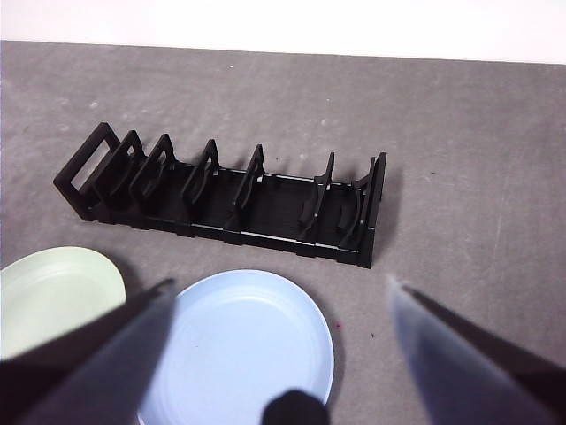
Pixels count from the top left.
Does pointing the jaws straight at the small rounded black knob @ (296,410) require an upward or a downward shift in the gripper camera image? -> down
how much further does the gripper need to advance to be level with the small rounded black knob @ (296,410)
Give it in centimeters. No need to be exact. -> 18
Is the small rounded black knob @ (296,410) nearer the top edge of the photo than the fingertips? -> no
